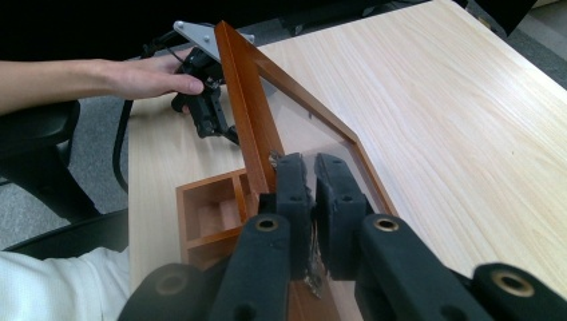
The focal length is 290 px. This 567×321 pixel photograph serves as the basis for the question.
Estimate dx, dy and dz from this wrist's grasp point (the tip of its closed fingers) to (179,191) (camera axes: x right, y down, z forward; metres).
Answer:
(-0.117, 0.027, 0.192)

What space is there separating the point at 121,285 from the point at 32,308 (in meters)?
0.087

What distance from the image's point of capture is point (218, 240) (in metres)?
0.275

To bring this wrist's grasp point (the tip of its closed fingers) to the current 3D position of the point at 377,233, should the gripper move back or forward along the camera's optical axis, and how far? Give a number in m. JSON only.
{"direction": "back", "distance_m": 0.045}

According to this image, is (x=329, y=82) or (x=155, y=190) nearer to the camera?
(x=155, y=190)

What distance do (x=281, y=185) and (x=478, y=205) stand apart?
324 millimetres

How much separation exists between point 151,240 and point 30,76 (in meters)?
0.246

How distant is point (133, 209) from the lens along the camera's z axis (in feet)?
1.179

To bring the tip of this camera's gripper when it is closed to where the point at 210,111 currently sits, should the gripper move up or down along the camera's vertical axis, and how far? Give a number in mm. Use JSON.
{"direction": "up", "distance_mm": 65}

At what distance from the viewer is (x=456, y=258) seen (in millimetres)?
295

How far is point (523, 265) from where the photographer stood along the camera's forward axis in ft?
0.939

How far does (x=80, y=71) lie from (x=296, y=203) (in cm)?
38.8

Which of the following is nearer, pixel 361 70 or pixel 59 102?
pixel 59 102

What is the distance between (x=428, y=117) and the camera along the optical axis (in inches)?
15.48

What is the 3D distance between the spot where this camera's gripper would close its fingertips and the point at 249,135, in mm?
37

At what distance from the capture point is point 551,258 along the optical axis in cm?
28.7

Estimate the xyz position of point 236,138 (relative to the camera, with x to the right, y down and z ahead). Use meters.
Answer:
(-0.059, -0.027, 0.369)

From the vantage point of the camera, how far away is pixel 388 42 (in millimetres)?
483

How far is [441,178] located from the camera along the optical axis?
0.344 m

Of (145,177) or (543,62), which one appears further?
(543,62)

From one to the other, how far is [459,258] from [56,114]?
19.74 inches

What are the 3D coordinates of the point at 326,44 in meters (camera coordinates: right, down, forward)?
(0.075, -0.196, 0.494)

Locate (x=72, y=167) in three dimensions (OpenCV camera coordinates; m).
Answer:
(-0.887, 0.033, 1.218)

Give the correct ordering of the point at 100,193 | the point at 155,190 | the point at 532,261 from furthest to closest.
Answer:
the point at 100,193 → the point at 155,190 → the point at 532,261

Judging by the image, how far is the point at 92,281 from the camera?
380 millimetres

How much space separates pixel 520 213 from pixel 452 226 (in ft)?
0.250

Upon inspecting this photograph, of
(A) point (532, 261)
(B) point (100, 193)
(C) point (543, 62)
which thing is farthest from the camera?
(C) point (543, 62)
